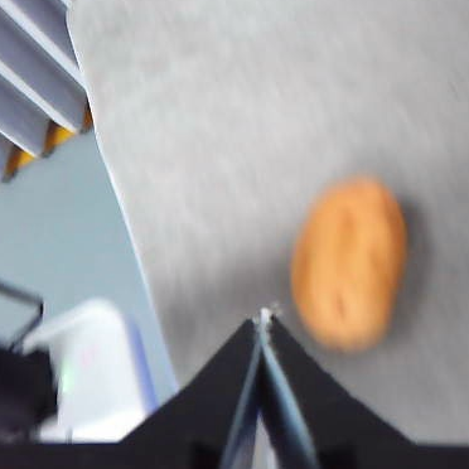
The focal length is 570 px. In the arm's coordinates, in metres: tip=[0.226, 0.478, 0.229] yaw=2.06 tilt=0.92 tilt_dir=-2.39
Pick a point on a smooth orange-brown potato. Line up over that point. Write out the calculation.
Smooth orange-brown potato: pixel (351, 262)
Spot straight below the gripper: (385, 449)
Offset right in the image ≈ -0.003 m
Offset up in the image ≈ 0.086 m
Image right, in the arm's axes = (cos(yaw), sin(yaw)) = (cos(2.06), sin(2.06)) = (-0.470, 0.883)
Image up, in the arm's axes = (-sin(yaw), cos(yaw)) = (-0.883, -0.470)
Move = offset right * image right + offset up * image up = -0.003 * (-0.470, 0.883) + 0.086 * (-0.883, -0.470) = (-0.075, -0.043) m
New position = tip + move = (0.226, 0.478) + (-0.075, -0.043) = (0.151, 0.435) m
Length of the move = sqrt((-0.075)^2 + (-0.043)^2) = 0.086 m
Lined up to begin with (within 0.02 m)? 0.086 >= 0.02, so no
